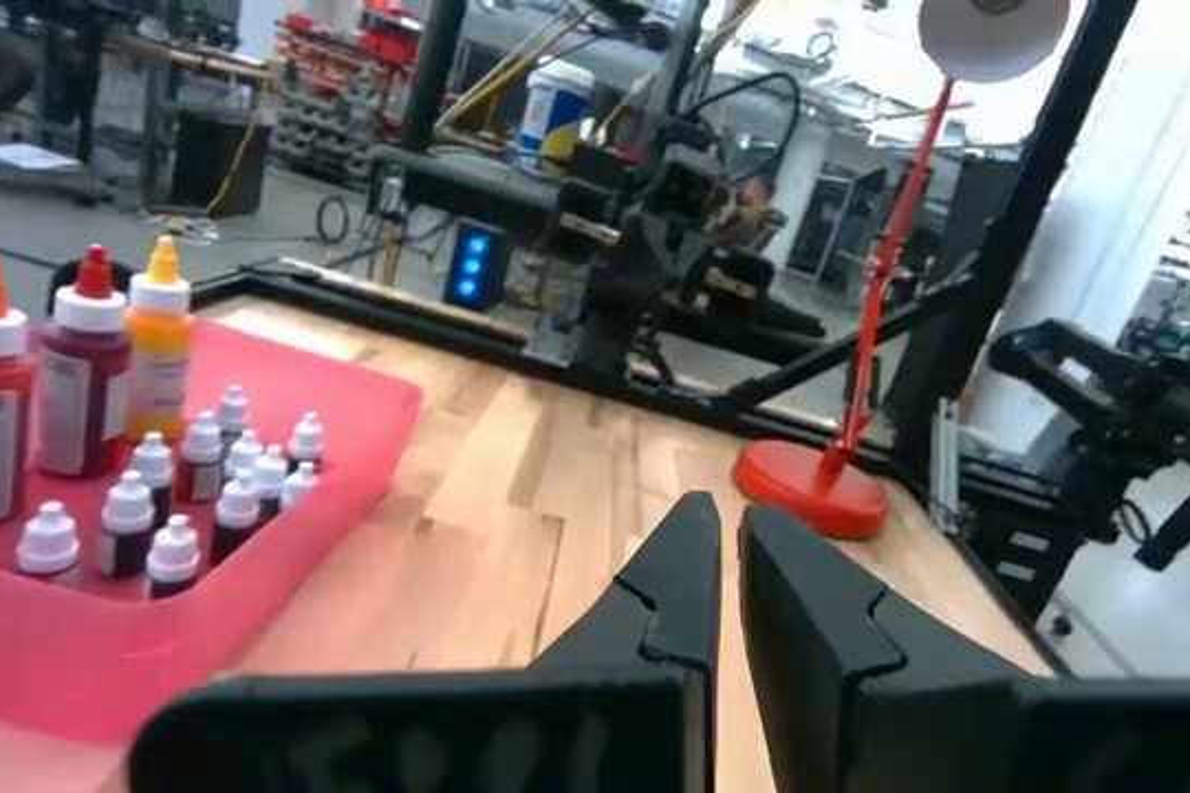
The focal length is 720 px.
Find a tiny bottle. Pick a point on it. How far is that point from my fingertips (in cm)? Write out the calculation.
Where the fingertips would meet: at (737, 528), depth ≈ 11.0 cm
Tiny bottle: at (128, 514), depth ≈ 28.2 cm
Forward = object depth - fingertip depth = 28.2 - 11.0 = 17.2 cm
Right of the fingertips ≈ -22.7 cm
Down from the fingertips ≈ 2.5 cm
Straight-line distance = sqrt(forward^2 + right^2 + down^2) = sqrt(17.2^2 + (-22.7)^2 + 2.5^2) = 28.6 cm
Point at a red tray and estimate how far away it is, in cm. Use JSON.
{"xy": [76, 657], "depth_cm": 21.7}
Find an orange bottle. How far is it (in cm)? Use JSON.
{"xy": [159, 298], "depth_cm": 35.7}
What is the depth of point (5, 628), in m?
0.214
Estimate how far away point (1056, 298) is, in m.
2.990
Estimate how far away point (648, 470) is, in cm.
49.4
